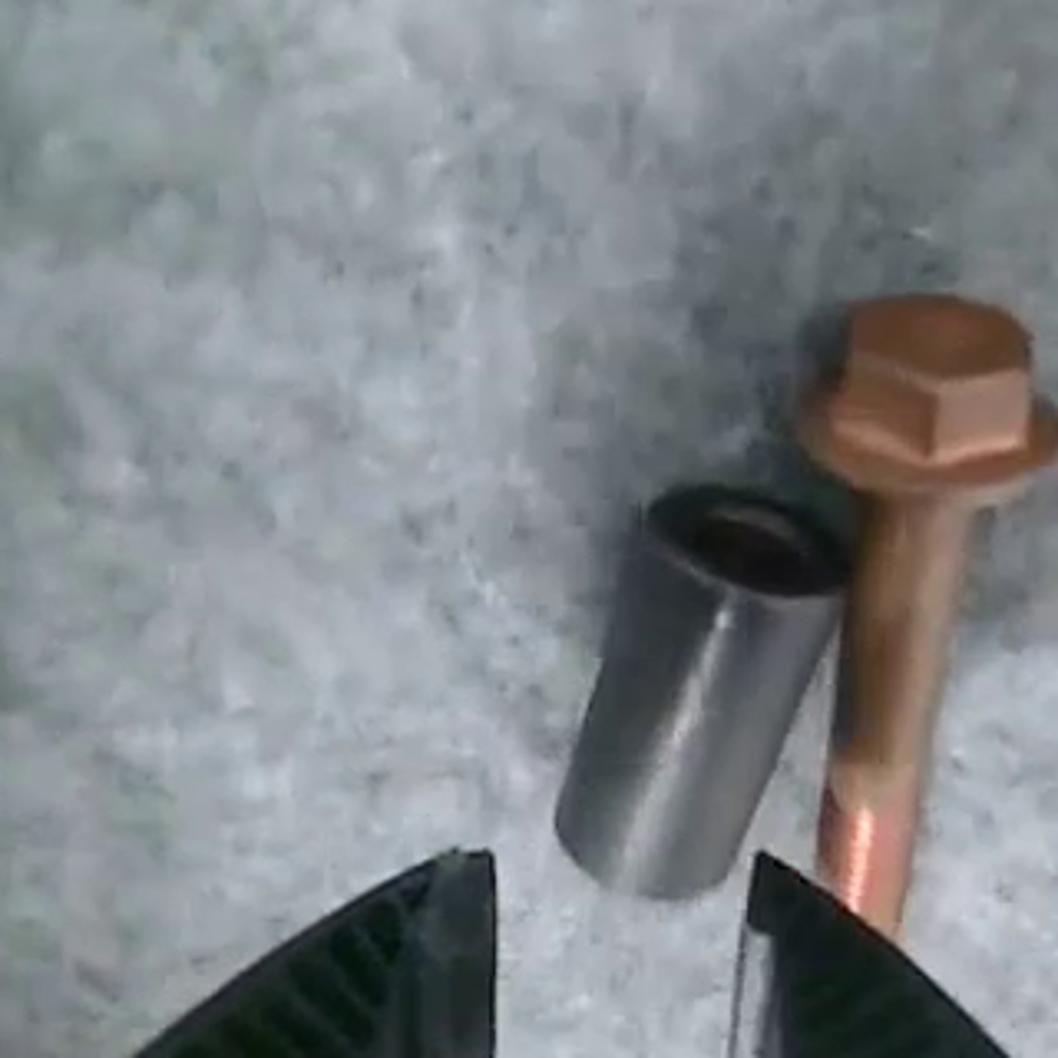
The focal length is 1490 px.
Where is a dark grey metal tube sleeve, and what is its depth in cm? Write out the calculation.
Pixel: (692, 695)
Opposite edges: (621, 892), (766, 491)
Span in the image = sqrt((766 - 621)^2 + (892 - 491)^2) = 426 px
Real span ≈ 3.9 cm
Distance = focal length * real span / span in the image = 1490 * 3.9 / 426 = 13.6 cm
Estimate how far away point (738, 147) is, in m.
0.114
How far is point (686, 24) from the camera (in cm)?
10.9
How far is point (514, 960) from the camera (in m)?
0.163
